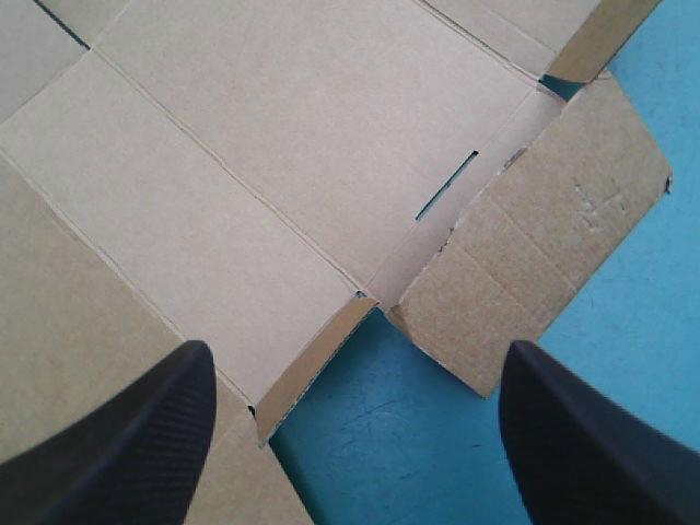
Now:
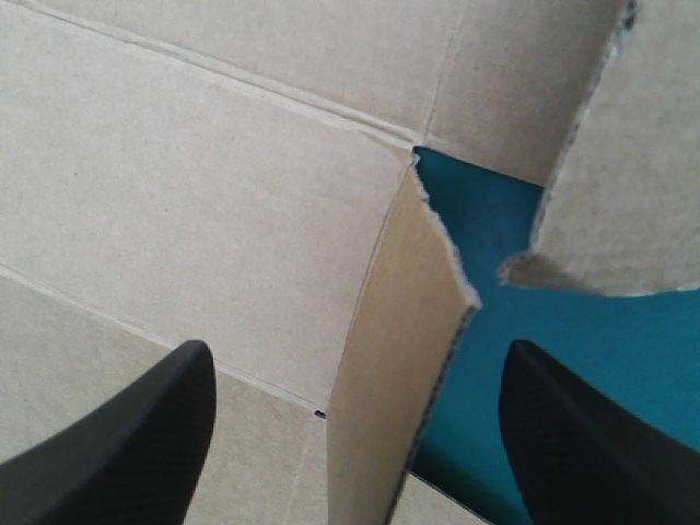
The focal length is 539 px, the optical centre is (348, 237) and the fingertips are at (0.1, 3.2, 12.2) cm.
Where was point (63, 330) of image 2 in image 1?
[118, 311]
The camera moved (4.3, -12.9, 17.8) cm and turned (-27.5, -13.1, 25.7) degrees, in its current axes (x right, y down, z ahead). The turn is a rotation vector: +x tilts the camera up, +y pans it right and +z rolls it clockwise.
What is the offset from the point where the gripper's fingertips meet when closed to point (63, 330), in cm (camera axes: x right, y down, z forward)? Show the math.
In image 1: (118, 311)
Lens distortion: small
Without the rotation = (118, 311) rotated by (27.5, 13.1, -25.7) degrees = (244, 120)
Shift in y = 120 - 330 = -210 px
Pixels from centre = 120 - 237 = -117 px
Depth = (focal length * move down - pixels from centre * move ahead) / shift = (539 * (-12.9) - (-117) * 17.8) / (-210) = (-6953.1 - (-2082.6)) / (-210) = -4870.5 / (-210) = 23.2 cm
Right of the camera ≈ -12.1 cm
Down from the camera ≈ 4.0 cm
From the fingertips = (right, down, depth) - fingertips = (-12.1, 4.0, 23.2) - (0.1, 3.2, 12.2) = (-12.2, 0.8, 11.0) cm
Between the fingers? no
